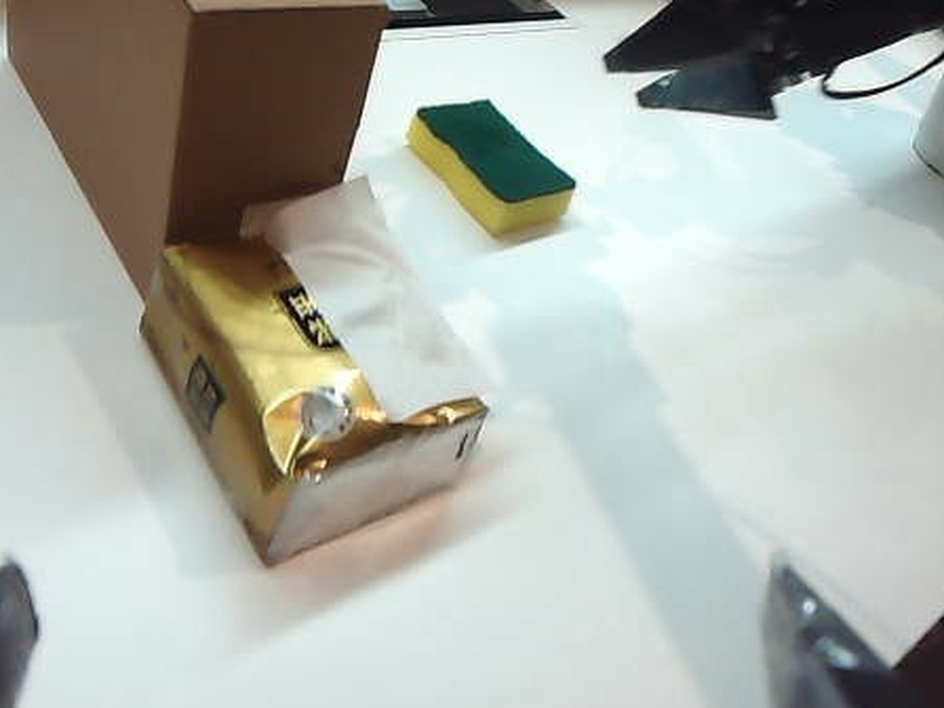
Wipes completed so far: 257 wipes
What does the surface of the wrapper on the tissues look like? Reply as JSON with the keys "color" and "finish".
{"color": "gold", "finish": "shiny"}
Which way is the box @ (173, 7) from the gripper, left or right? Tell me briefly.
Hmm, left.
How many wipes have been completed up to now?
257 wipes
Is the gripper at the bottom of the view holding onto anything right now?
No, its jaws are open and nothing is between their tips.
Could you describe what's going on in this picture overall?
A white surface holds an opened pack of tissues with one sheet pulled out, a brown cardboard box behind it and a green and yellow sponge nearby. Dark gripper parts show at the bottom corners, and another dark mechanical gripper reaches in from the top right.
